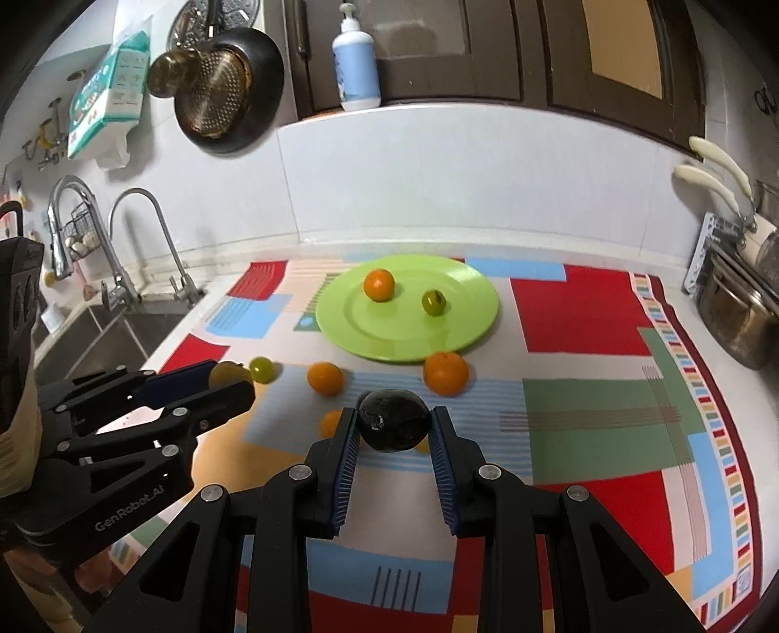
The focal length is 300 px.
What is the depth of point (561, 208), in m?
0.366
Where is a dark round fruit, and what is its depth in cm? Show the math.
Position in the image: (393, 418)
Endpoints: (394, 389), (394, 451)
Span in the image = 451 - 389 = 62 px
Real span ~ 2.5 cm
Depth = focal length * real span / span in the image = 300 * 2.5 / 62 = 12.1 cm
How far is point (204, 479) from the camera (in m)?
0.207
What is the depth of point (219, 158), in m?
0.387
